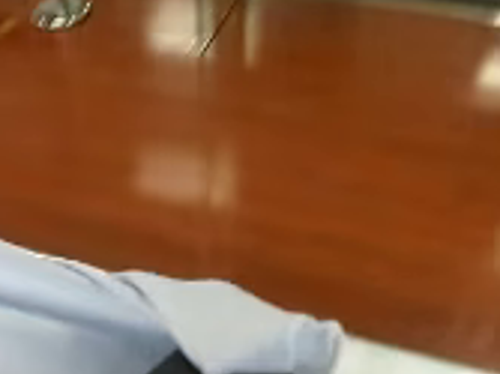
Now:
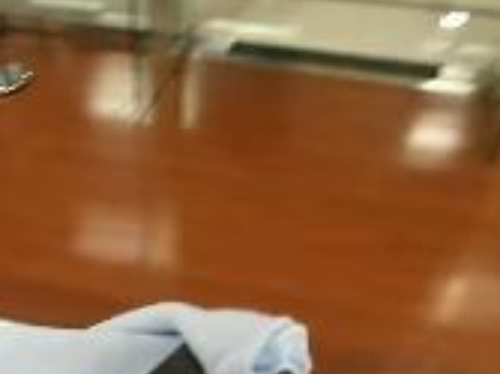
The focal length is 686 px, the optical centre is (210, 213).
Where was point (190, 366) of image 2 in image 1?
on the gripper
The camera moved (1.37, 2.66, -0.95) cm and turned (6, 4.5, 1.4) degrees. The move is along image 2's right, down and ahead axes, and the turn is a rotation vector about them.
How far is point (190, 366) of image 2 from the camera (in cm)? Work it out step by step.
In image 1: it moves with the camera, so can't triangulate
Estimated depth ≈ 16.8 cm
